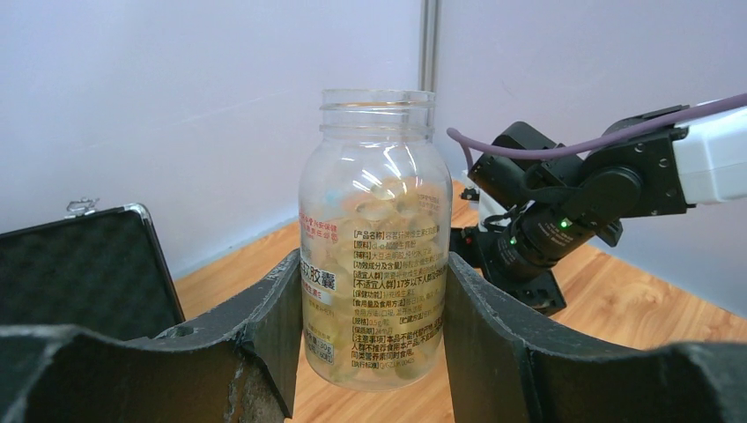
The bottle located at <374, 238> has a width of 4.5 cm.
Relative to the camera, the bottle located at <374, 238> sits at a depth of 10.5 cm.
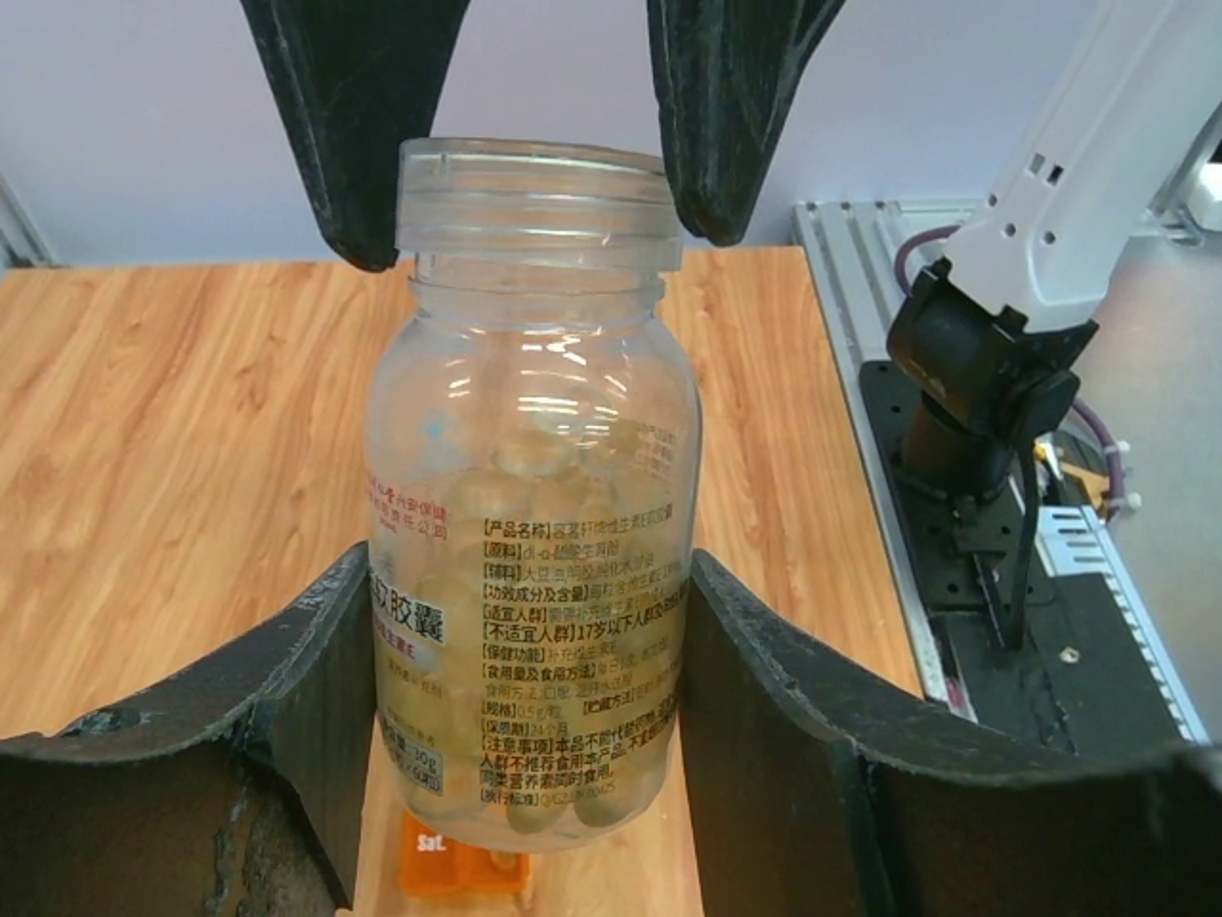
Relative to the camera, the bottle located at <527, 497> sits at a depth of 10.3 cm.
